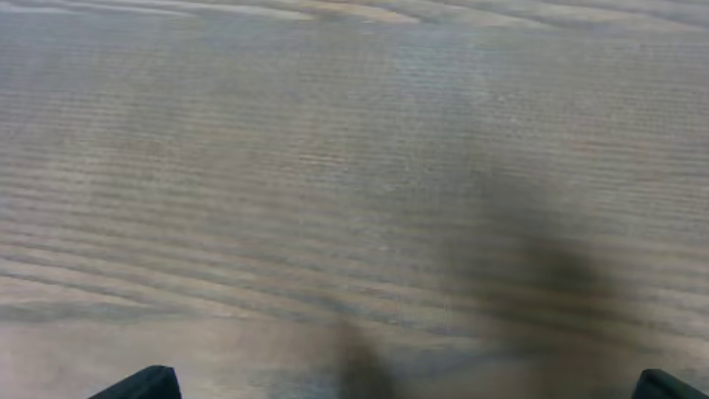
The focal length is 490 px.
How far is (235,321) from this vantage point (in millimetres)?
201

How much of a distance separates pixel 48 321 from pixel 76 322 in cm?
1.2

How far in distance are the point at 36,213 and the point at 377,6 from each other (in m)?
0.211

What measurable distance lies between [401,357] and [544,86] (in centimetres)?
15.6

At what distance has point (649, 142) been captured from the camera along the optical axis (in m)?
0.219

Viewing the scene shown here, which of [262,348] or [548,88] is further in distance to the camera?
[548,88]

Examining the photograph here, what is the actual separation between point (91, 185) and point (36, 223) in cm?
2.9

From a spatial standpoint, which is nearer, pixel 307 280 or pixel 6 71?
pixel 307 280

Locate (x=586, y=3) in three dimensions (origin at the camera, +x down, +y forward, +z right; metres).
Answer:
(-0.114, 0.275, 0.135)

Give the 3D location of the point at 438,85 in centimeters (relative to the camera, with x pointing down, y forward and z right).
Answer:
(-6.0, 25.5, 4.5)

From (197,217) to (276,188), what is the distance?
0.038 m

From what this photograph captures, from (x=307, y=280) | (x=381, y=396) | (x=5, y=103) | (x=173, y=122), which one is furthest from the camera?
(x=5, y=103)

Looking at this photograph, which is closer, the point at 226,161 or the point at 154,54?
the point at 226,161

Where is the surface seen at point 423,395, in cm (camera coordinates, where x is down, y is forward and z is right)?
(7.2, 17.5, 2.6)

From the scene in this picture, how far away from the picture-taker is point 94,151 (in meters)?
0.262

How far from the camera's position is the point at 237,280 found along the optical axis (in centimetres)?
21.1

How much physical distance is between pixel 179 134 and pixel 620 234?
21.7 cm

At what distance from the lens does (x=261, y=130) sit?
0.255 meters

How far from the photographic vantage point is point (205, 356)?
19.5 cm

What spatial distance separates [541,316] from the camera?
0.603 feet

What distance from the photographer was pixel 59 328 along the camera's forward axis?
211mm

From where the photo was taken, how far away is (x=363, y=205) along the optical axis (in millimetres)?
222

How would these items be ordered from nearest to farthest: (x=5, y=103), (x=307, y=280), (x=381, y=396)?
(x=381, y=396), (x=307, y=280), (x=5, y=103)
